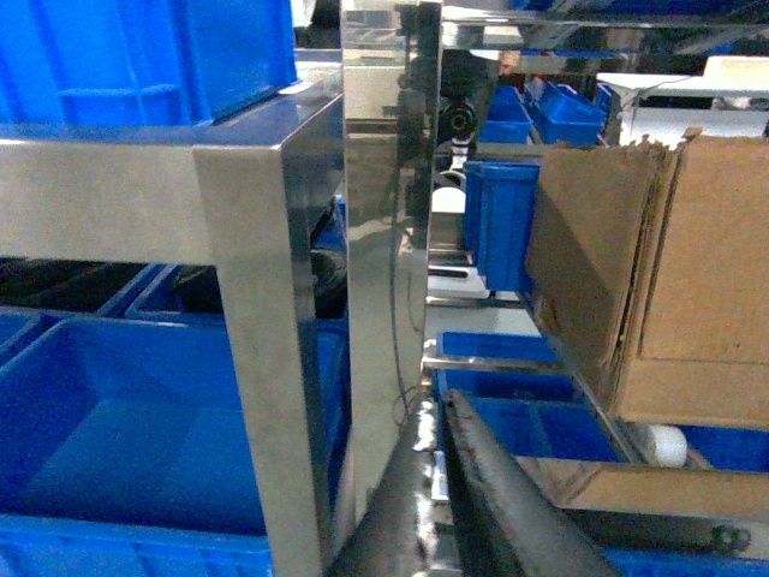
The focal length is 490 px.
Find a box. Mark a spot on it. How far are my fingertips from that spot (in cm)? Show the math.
Where the fingertips would meet: pixel (439, 407), depth ≈ 10.0 cm
Box: pixel (647, 261), depth ≈ 31.1 cm
Ahead = object depth - fingertip depth = 31.1 - 10.0 = 21.1 cm
Right of the fingertips ≈ 15.2 cm
Down from the fingertips ≈ -4.6 cm
Total distance = √(ahead² + right² + down²) = √(21.1² + 15.2² + (-4.6)²) = 26.4 cm
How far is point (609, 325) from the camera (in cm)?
34.7
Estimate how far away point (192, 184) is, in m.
0.234
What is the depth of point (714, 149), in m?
0.274
